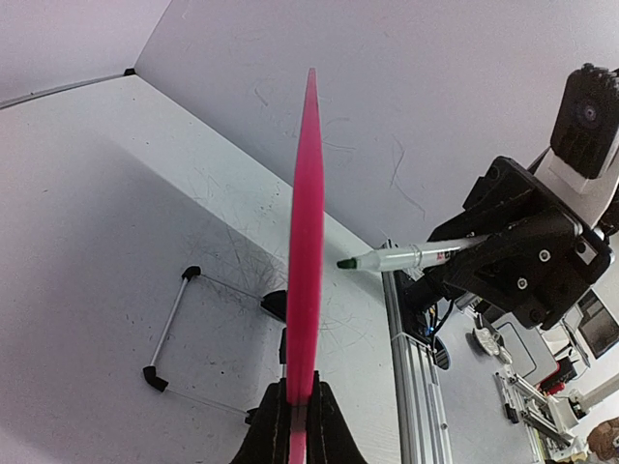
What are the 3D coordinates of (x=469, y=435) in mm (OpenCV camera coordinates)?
(301, 375, 454)

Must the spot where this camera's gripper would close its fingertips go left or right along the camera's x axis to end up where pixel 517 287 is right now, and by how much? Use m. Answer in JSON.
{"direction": "right", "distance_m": 0.121}

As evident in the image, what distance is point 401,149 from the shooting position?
679mm

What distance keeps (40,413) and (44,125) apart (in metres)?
0.374

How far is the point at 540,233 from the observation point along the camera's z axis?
131 millimetres

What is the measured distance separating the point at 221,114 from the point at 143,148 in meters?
0.256

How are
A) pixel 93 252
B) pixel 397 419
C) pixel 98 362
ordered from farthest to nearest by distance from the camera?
1. pixel 397 419
2. pixel 93 252
3. pixel 98 362

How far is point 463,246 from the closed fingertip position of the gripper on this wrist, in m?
0.090

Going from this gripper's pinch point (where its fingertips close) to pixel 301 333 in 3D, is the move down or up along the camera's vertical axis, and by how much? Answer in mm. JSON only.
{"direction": "up", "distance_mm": 30}

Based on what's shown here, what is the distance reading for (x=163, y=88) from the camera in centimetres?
66.6

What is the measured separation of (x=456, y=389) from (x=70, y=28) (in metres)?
0.948

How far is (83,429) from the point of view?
0.174 meters

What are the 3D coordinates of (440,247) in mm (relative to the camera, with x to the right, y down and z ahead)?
(57, 9, 128)

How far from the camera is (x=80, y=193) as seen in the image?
0.326m

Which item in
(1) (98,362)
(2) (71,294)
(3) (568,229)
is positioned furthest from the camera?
(2) (71,294)

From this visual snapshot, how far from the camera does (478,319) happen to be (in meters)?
0.905

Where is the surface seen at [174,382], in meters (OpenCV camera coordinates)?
(-0.113, 0.139, 0.256)

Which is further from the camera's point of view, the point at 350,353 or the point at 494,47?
the point at 494,47

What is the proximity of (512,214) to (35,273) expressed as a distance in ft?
1.207

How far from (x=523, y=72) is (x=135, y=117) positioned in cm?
79.7

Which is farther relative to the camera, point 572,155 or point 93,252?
point 93,252

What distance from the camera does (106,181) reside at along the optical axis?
368mm

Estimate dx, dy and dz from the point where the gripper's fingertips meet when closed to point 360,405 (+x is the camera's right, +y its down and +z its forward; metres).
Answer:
(0.075, 0.178, 0.281)

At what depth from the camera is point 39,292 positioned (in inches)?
8.71

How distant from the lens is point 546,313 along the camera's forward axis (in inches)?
5.96

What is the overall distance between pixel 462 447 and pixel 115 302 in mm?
556
